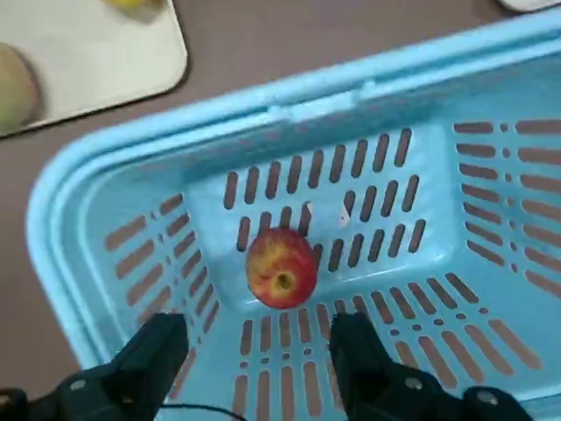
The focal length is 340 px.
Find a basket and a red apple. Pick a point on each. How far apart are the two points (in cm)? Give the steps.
Basket: at (105, 175), depth ≈ 17.3 cm
Red apple: at (280, 267), depth ≈ 29.7 cm
Gap across the image ≈ 11.1 cm
Depth gap = 29.7 - 17.3 = 12.4 cm
Distance = sqrt(gap across the image^2 + depth gap^2) = sqrt(11.1^2 + 12.4^2) = 16.6 cm
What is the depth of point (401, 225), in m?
0.352
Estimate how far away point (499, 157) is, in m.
0.260
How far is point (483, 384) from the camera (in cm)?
22.6
